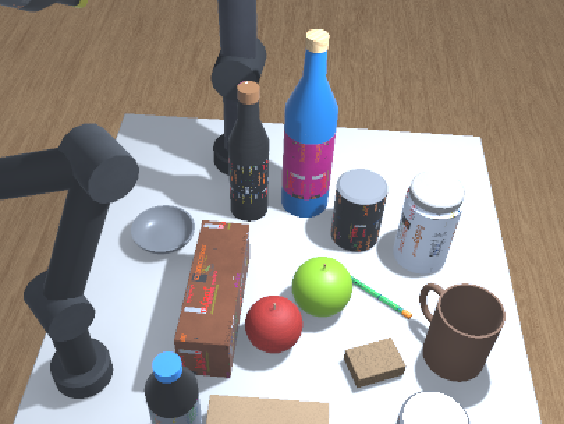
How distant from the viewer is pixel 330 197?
109.4cm

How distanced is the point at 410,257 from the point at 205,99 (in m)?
1.475

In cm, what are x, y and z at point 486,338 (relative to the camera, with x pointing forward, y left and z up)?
(79.0, -24.5, -15.1)

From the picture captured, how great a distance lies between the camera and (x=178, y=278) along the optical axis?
96.6cm

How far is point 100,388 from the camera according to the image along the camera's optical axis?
0.826m

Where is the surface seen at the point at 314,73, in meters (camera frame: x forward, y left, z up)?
(0.894, -0.043, 0.184)

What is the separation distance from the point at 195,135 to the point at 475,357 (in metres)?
0.627

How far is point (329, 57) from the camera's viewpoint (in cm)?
249.8

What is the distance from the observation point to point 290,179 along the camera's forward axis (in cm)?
101.4

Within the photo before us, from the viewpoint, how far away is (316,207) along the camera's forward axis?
1048 mm

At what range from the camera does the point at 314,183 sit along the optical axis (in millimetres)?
1007

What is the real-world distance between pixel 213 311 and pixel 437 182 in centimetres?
35.3

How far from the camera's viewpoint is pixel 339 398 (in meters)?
0.838

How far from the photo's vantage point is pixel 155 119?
1.221m

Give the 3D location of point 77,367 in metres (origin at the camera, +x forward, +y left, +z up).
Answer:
(0.799, 0.248, -0.188)
